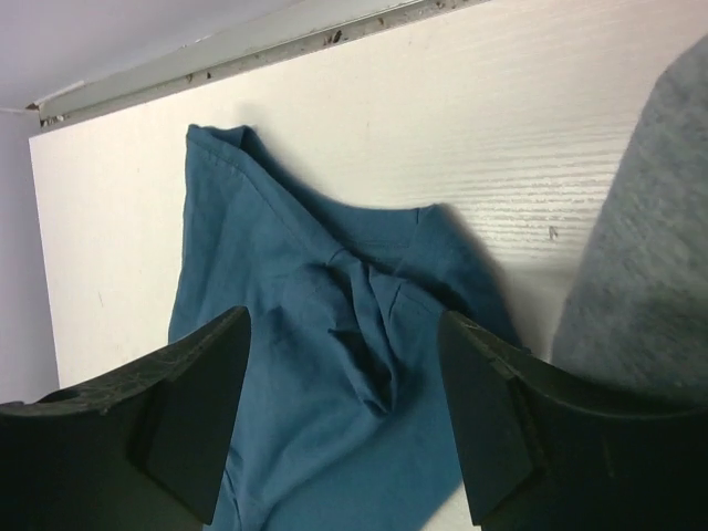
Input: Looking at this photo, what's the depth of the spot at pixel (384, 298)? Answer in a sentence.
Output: The distance between the camera and the spot at pixel (384, 298) comes out to 20.7 centimeters.
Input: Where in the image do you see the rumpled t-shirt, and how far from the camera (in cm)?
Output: (332, 365), 23.4 centimeters
